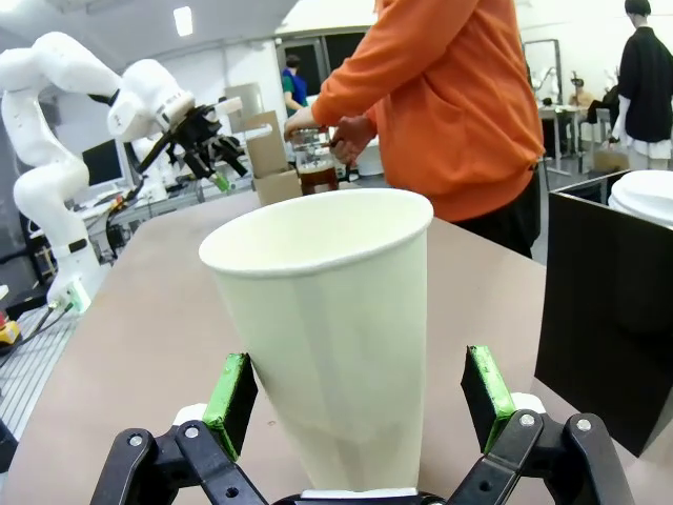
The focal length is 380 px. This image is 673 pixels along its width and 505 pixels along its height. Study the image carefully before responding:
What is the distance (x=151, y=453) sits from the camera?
8.3 cm

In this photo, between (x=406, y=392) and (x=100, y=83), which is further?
(x=100, y=83)

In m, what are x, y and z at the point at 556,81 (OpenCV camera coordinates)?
(3.306, -2.716, 4.636)

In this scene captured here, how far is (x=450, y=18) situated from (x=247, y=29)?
5830mm

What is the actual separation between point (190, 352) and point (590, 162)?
5.56 m

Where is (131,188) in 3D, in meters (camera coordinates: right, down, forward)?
(-1.717, -0.617, 2.863)

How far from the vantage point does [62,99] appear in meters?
4.58

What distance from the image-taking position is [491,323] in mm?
333

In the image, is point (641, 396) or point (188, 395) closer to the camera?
point (641, 396)

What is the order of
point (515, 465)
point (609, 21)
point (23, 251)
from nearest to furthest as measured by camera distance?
point (515, 465) < point (23, 251) < point (609, 21)

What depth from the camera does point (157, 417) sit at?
283mm

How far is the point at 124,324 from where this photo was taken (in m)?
0.46

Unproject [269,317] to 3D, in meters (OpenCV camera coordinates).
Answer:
(-0.020, 0.017, 0.114)

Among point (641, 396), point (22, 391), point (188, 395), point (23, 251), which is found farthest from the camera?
point (23, 251)

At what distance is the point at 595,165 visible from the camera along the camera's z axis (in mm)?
3811

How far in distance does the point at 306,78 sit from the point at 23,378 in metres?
6.69

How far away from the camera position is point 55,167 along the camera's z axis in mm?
757

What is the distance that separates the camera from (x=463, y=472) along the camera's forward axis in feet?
0.65

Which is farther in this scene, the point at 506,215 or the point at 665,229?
the point at 506,215

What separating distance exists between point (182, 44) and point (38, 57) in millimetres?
5547

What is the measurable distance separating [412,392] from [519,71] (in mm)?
665

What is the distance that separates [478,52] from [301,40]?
6581 millimetres

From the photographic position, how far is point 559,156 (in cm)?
438.4
